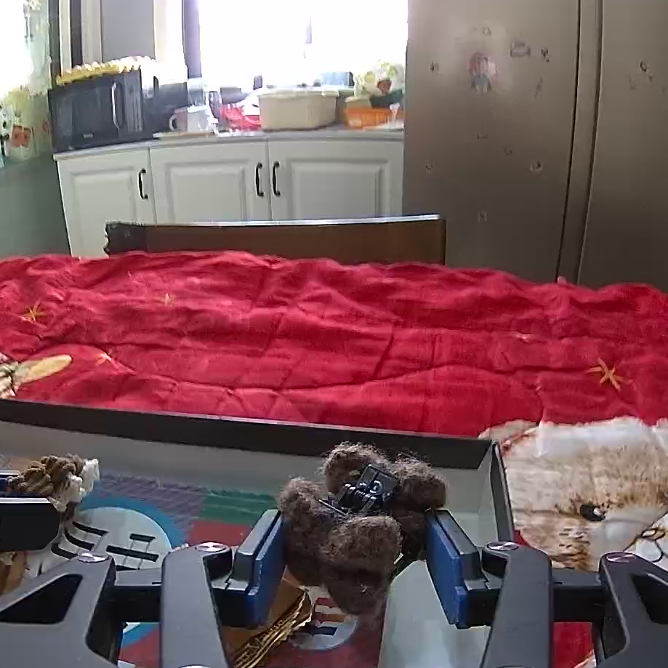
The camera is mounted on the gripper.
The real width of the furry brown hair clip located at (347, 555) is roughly 37 mm.
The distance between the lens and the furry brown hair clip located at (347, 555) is 126 mm.
